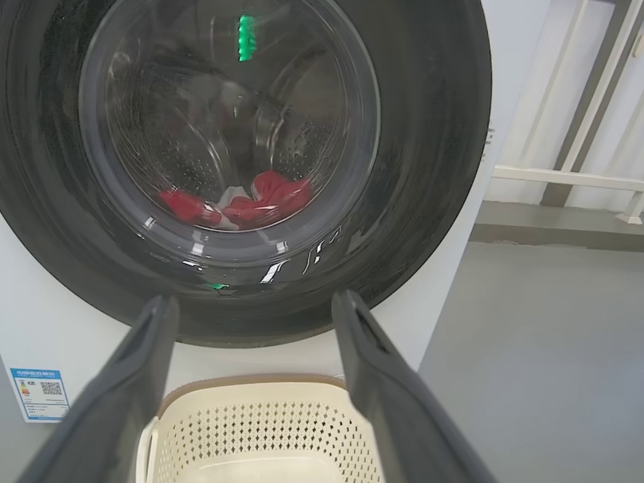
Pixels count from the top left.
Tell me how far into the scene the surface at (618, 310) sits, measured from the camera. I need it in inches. 42.3 inches
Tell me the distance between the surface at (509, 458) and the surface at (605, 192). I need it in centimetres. 119.3 centimetres
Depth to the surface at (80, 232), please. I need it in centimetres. 35.8 centimetres
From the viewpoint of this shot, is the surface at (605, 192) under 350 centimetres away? yes
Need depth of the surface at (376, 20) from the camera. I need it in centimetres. 32.6 centimetres
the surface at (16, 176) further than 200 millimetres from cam yes
